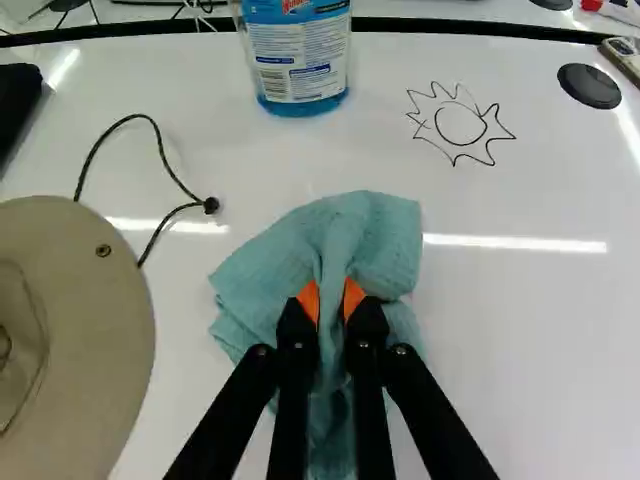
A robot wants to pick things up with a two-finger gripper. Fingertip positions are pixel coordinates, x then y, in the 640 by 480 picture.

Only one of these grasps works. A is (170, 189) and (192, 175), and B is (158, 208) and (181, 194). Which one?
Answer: A

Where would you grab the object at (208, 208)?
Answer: [[159, 161], [183, 146]]

